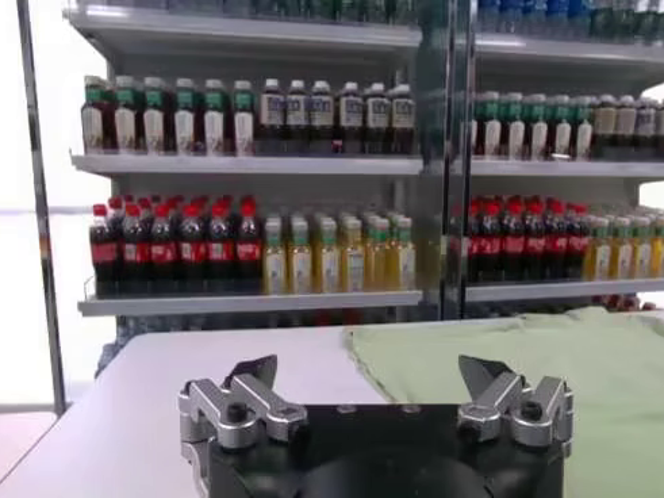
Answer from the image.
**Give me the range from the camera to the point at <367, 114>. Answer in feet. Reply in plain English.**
The distance between the camera and the point at <367, 114> comes out to 4 feet.

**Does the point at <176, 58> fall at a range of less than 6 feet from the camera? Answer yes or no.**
Yes

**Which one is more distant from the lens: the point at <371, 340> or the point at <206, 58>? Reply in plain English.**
Of the point at <371, 340> and the point at <206, 58>, the one farther from the camera is the point at <206, 58>.

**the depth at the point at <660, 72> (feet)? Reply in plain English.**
The distance between the camera and the point at <660, 72> comes out to 5 feet.

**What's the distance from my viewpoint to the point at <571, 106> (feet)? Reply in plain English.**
Seen from the camera, the point at <571, 106> lies at a depth of 4 feet.

